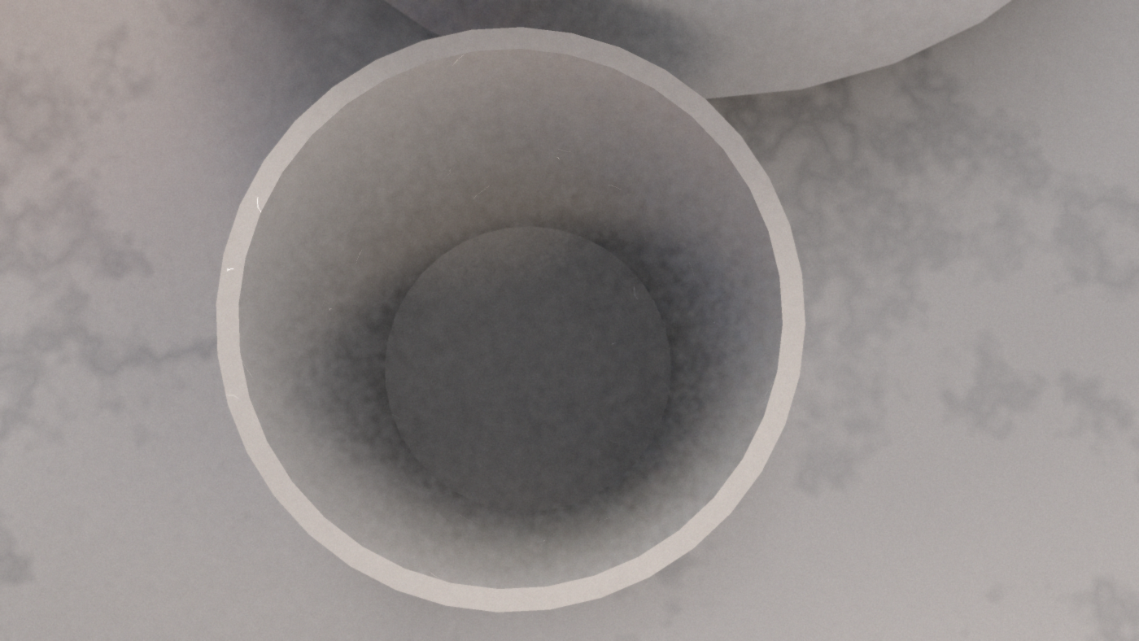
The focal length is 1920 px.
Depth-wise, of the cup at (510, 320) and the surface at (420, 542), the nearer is the surface at (420, 542).
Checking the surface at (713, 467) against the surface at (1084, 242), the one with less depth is the surface at (713, 467).
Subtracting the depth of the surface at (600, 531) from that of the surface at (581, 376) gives 4 centimeters.
